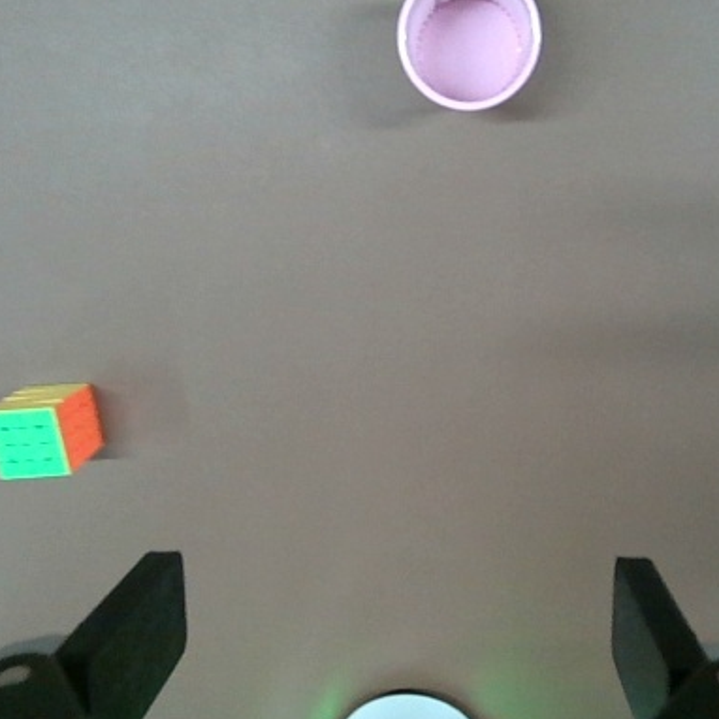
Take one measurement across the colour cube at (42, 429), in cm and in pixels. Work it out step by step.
Real size: about 7.7 cm
Edge pixels: (38, 387), (47, 477)
Apparent size = sqrt((47 - 38)^2 + (477 - 387)^2) = 90 px
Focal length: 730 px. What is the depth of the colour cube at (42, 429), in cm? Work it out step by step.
Distance from the camera = focal length * real size / apparent size = 730 * 7.7 / 90 = 62.5 cm
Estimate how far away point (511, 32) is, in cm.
54.4
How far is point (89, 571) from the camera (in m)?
0.683
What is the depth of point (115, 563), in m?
0.680
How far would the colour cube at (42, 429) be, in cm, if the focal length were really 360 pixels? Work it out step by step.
Distance from the camera = focal length * real size / apparent size = 360 * 7.7 / 90 = 30.8 cm
